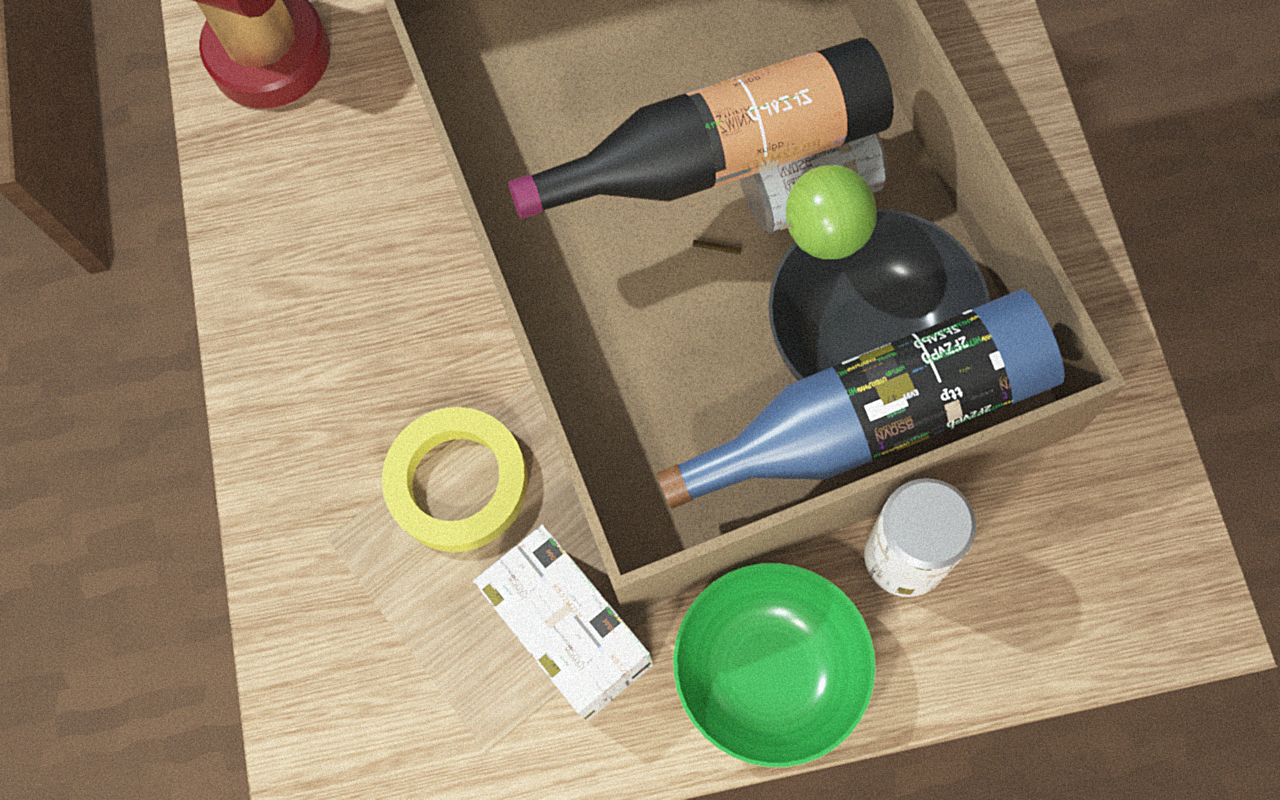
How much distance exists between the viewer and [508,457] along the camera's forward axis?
3.489 feet

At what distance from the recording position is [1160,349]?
43.00 inches

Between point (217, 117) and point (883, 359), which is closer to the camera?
point (883, 359)

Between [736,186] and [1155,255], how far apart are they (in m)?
1.150

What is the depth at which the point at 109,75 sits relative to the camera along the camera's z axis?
224.5cm

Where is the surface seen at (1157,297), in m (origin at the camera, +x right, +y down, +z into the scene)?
(0.797, -0.158, 2.028)

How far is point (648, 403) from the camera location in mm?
1094

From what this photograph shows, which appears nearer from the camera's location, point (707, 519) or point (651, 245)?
point (707, 519)

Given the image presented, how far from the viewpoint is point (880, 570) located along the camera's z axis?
3.284ft

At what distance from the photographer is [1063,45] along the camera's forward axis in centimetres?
217.3

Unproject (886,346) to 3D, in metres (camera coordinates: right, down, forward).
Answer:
(0.182, -0.039, 0.971)

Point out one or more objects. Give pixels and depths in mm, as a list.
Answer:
- bowl (774, 665): 1023 mm
- box (564, 622): 968 mm

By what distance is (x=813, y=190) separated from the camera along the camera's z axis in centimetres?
100.6

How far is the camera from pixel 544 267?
1.137 meters

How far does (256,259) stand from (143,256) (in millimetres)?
1088

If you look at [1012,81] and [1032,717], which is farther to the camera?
[1012,81]

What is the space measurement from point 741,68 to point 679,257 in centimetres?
19.4

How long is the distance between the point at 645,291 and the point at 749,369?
0.113 m
